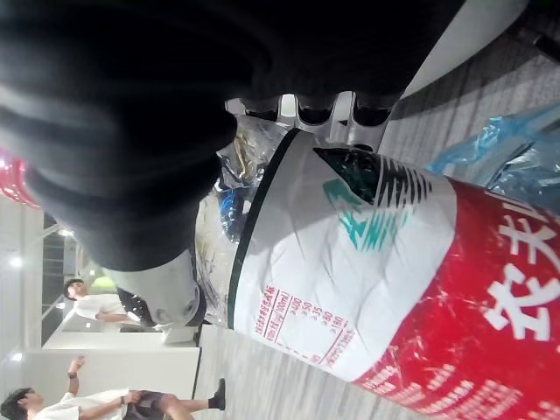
### How far away does the red-and-white label at 367,289 sit from the point where this was shot?
7.5 centimeters

### What is the distance between the camera and the surface at 535,90?
47.0 centimeters

### What distance separates the surface at 472,72 from the camera?
59.0 centimeters

### Is the distance from the camera to the surface at 315,253 greater than the distance to the surface at 549,51?
no

### Is the surface at 330,355 in excess of 4.2 centimeters from the lens?
yes

### Quick one: depth of the surface at 473,17?
33.9 centimeters

### Depth reading at the surface at 283,299?
8.1 centimeters

### Report the point-to-point distance between the surface at 473,17 and the surface at 315,253.
44.8 centimeters

